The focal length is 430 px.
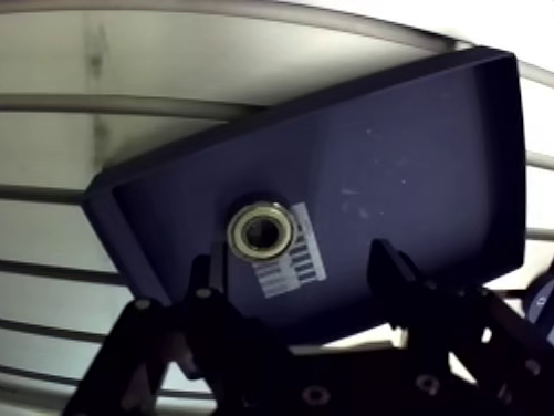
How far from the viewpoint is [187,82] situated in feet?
0.599

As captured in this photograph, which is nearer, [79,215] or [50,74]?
[50,74]

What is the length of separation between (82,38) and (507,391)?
8.31 inches

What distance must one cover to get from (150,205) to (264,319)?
0.307 feet

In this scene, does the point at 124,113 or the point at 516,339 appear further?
the point at 124,113

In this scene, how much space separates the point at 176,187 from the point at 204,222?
0.075 ft

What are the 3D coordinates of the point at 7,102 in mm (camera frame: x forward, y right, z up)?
(178, -134, 55)

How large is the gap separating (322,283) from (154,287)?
9.3 cm

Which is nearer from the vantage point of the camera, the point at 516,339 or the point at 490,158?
the point at 516,339

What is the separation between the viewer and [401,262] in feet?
0.512

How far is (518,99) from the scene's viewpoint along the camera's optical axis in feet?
0.575

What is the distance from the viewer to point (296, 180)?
206 mm

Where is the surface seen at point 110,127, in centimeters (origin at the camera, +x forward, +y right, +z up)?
(18.8, -7.8, 3.8)

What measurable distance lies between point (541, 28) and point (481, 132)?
7.4 cm

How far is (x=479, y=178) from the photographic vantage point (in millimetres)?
220

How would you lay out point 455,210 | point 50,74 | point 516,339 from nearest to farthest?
point 516,339 → point 50,74 → point 455,210

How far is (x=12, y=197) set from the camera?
198mm

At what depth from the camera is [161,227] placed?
0.207 metres

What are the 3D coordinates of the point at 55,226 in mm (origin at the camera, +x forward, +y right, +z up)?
(207, -118, -10)

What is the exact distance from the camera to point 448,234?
0.762ft

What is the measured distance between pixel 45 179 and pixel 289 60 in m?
0.134

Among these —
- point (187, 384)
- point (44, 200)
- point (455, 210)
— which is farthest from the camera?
point (187, 384)

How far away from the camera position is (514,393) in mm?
97
